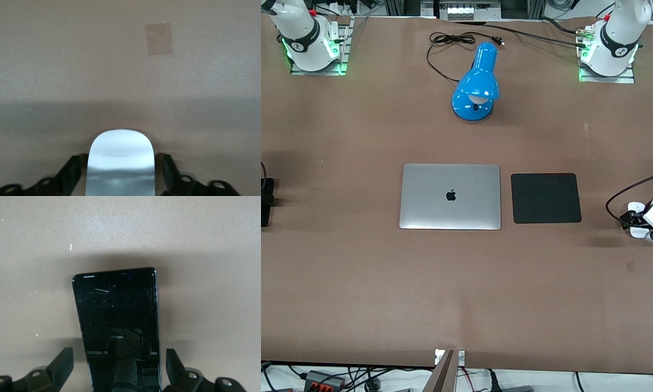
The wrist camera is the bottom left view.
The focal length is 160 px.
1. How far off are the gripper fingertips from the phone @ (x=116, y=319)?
That's about 4.7cm.
